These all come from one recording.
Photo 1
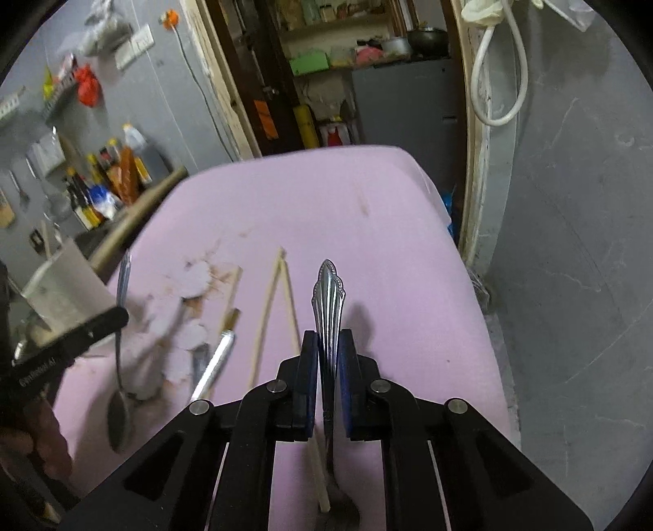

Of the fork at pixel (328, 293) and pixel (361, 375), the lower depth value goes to pixel (361, 375).
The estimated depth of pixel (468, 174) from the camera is 28 inches.
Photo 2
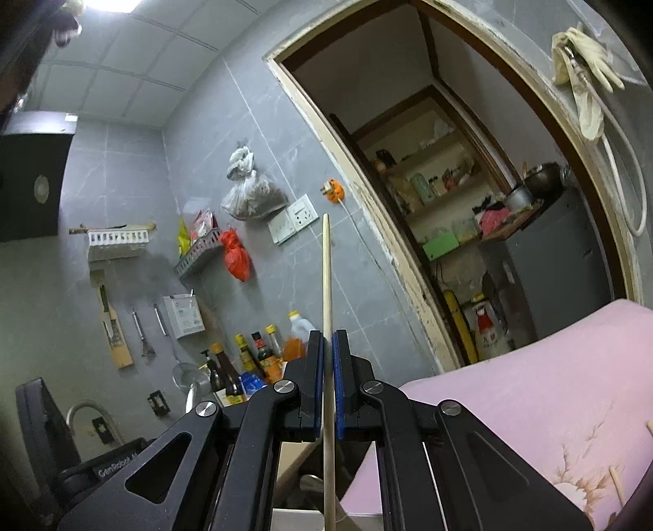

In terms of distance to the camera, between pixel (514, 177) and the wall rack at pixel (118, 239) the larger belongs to pixel (514, 177).
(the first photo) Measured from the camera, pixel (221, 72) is 20 inches away.
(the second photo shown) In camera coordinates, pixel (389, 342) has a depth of 27 inches.
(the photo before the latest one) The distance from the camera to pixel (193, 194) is 16 inches.
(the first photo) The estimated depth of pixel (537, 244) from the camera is 21 inches.
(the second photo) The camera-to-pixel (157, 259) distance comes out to 34 inches.
